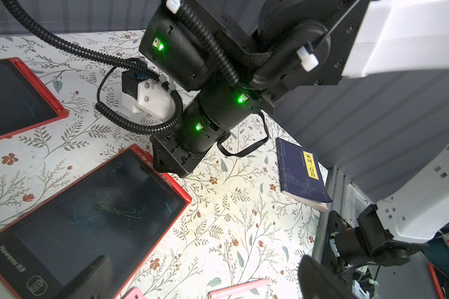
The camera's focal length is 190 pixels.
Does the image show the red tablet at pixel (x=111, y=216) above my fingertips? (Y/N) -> Y
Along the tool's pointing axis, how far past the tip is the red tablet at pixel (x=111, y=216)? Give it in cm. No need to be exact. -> 14 cm
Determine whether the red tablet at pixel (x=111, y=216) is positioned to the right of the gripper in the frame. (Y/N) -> N
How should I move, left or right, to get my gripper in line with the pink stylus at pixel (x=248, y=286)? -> right
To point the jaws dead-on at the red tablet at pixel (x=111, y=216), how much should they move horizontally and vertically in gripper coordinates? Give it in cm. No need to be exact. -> 13 cm to the left; 11 cm down
